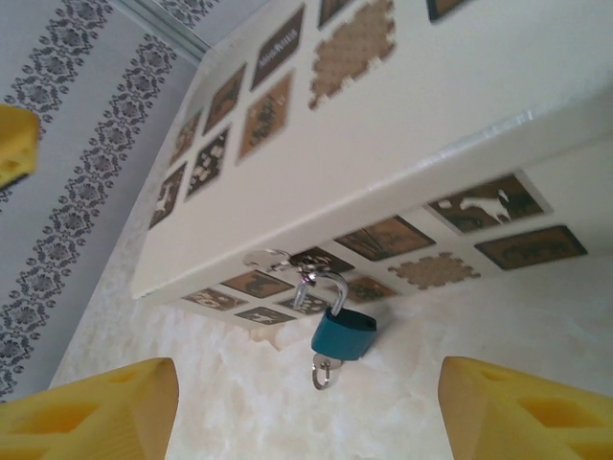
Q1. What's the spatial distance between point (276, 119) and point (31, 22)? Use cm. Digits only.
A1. 72

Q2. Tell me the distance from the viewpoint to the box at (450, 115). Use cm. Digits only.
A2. 9

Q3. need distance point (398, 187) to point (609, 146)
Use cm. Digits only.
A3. 5

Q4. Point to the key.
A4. (323, 370)

